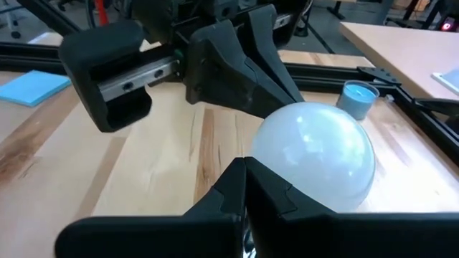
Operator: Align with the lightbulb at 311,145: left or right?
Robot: right
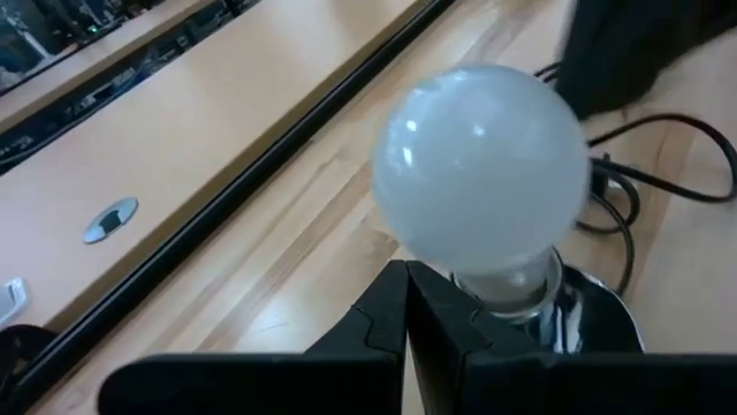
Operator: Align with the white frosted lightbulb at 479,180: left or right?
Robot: right
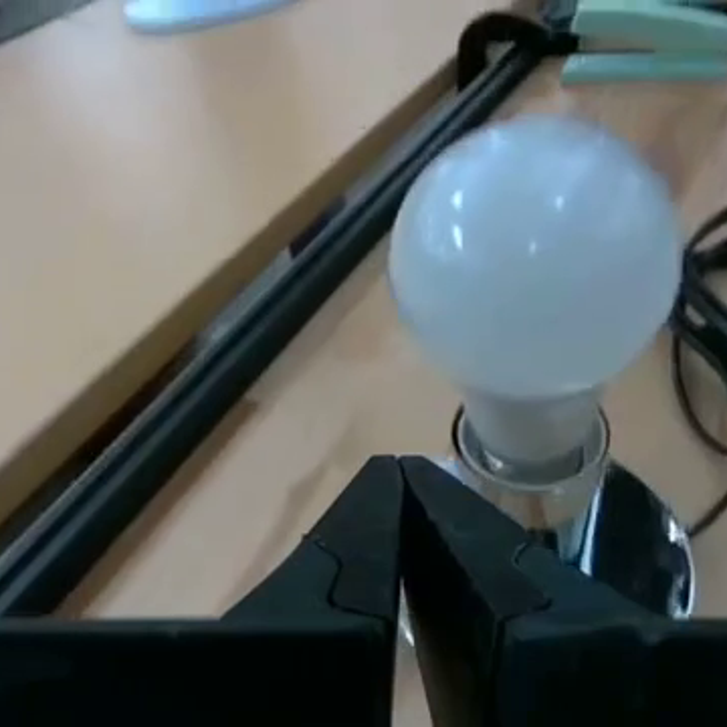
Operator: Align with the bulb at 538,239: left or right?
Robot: right
